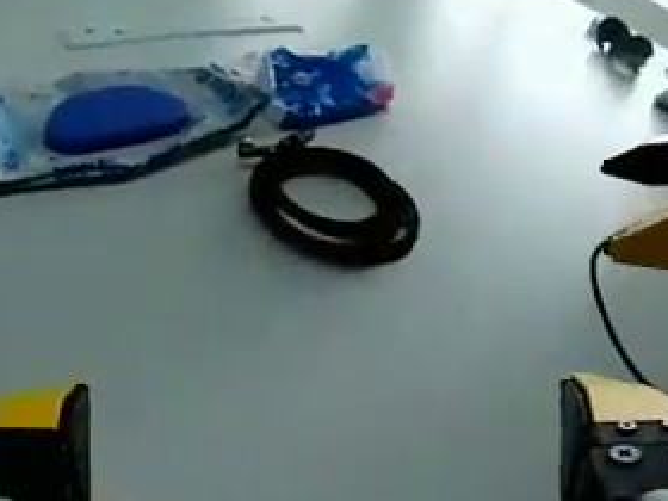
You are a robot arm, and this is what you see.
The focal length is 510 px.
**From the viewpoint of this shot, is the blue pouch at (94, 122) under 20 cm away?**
nope

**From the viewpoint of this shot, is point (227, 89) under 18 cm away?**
nope

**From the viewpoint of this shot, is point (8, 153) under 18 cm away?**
nope

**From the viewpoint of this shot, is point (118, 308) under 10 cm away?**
nope

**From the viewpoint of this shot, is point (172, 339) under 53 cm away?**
yep

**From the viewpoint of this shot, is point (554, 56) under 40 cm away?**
nope

